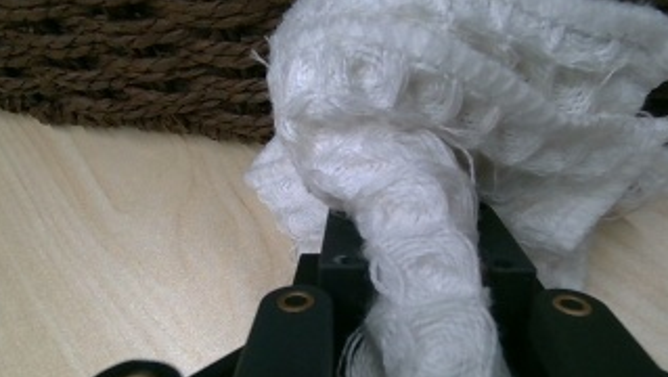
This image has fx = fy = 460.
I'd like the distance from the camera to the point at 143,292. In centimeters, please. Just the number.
12.8
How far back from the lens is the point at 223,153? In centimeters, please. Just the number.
14.5
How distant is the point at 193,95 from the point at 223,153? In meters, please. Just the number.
0.026
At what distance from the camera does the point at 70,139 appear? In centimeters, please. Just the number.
15.9
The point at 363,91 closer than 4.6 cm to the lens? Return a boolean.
false
